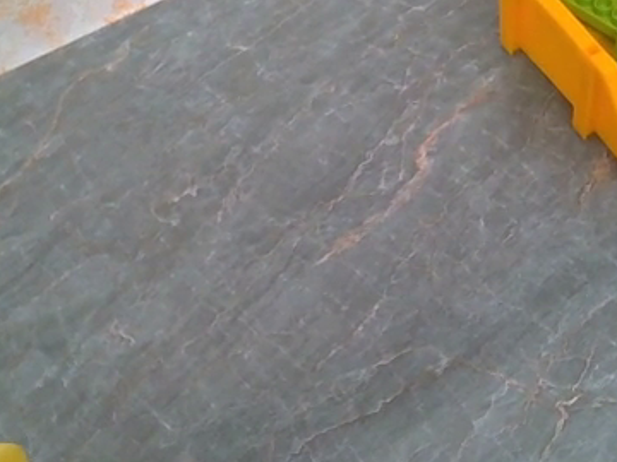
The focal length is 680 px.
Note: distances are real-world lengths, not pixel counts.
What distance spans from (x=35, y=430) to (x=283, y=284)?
176 millimetres

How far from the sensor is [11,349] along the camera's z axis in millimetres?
459

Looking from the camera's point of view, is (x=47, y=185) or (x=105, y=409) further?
(x=47, y=185)

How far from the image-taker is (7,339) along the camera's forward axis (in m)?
0.464

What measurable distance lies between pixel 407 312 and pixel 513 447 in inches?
3.79

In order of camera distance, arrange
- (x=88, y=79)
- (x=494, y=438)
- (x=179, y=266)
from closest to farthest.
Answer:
(x=494, y=438) < (x=179, y=266) < (x=88, y=79)

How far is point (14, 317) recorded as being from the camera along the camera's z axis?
18.58 inches

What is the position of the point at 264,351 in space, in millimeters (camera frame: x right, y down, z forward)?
(-26, 73, 409)

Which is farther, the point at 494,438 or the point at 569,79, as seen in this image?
the point at 569,79

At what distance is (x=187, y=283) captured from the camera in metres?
0.448

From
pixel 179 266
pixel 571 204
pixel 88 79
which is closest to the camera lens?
pixel 571 204

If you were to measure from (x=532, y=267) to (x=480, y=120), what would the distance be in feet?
0.381

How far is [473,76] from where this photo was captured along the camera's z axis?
471mm

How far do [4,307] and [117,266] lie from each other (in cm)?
8.4

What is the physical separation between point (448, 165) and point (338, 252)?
0.306 feet

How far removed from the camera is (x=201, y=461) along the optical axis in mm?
385

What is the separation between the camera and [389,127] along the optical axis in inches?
18.41

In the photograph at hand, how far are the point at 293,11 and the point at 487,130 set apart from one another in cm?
20.6

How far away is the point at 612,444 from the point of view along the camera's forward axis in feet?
1.083

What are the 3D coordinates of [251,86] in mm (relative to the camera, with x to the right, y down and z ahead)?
(-44, -112, 524)

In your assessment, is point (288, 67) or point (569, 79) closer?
point (569, 79)

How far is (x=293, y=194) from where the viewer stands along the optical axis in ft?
1.513

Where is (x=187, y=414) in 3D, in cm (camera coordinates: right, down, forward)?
(-7.0, 10.8, 40.2)
